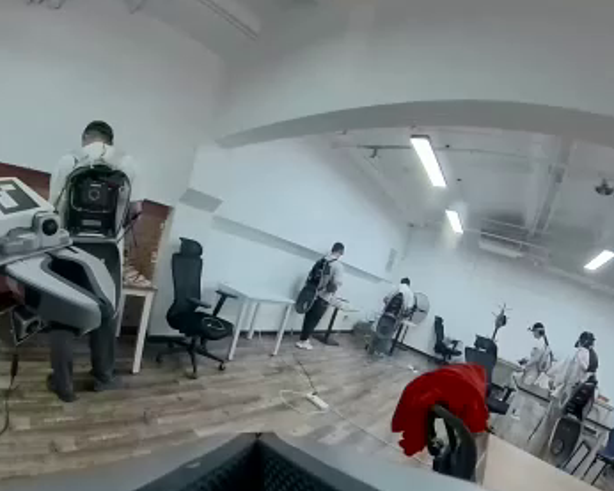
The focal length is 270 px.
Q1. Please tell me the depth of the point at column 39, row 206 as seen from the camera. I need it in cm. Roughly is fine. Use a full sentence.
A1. Seen from the camera, the point at column 39, row 206 lies at a depth of 20 centimeters.

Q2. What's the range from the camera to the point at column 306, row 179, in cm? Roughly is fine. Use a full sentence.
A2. The depth of the point at column 306, row 179 is 399 centimeters.

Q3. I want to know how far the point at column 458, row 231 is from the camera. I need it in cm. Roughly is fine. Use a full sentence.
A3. From the lens, the point at column 458, row 231 is about 525 centimeters away.

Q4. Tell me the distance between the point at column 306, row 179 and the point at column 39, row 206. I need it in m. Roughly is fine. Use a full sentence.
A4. The direct distance between the point at column 306, row 179 and the point at column 39, row 206 works out to 3.91 meters.

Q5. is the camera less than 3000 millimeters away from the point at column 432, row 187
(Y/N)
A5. N

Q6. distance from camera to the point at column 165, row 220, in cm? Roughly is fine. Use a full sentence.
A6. The camera is separated from the point at column 165, row 220 by 260 centimeters.

